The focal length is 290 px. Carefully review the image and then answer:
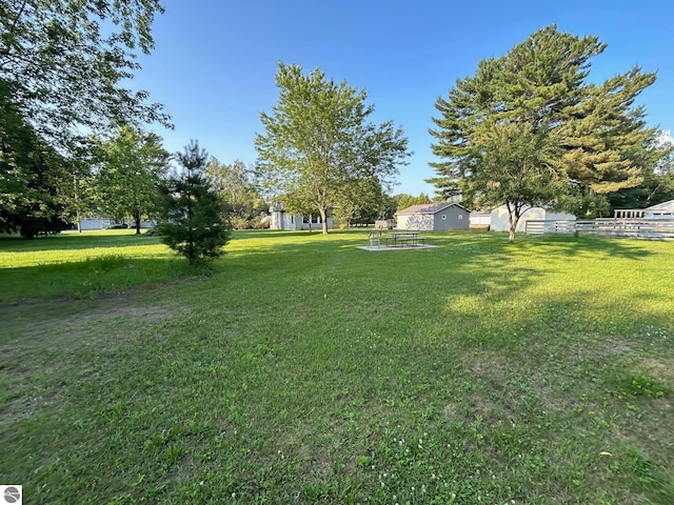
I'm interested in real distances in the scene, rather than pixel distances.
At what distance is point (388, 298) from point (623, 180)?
27941 mm

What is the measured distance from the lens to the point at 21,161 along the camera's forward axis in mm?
6730

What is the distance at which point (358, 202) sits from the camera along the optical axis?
79.8 feet

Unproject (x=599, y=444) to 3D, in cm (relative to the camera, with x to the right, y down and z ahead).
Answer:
(188, 138, 204)

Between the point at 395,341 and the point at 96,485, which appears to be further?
the point at 395,341

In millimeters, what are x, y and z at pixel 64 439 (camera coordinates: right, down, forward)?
(-1976, 1357, 2068)

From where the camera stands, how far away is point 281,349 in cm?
353

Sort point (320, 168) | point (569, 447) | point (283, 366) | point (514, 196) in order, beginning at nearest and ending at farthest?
point (569, 447)
point (283, 366)
point (514, 196)
point (320, 168)

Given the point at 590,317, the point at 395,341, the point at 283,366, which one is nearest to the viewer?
the point at 283,366

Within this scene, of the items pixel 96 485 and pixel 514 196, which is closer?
pixel 96 485

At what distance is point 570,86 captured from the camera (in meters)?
23.4

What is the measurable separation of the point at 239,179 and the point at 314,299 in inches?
1745

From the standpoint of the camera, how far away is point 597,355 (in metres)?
3.38

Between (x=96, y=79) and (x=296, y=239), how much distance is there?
49.5 feet

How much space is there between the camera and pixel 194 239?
834cm

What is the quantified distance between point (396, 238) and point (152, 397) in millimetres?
14862

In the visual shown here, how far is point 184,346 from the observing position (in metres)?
3.67

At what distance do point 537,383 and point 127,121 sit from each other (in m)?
11.1

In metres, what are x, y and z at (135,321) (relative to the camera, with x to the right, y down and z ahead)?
(-3.28, 1.12, 4.63)

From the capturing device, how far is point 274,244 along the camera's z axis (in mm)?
17484

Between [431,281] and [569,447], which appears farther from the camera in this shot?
[431,281]

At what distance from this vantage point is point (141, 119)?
8.45 m

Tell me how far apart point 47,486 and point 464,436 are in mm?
2698
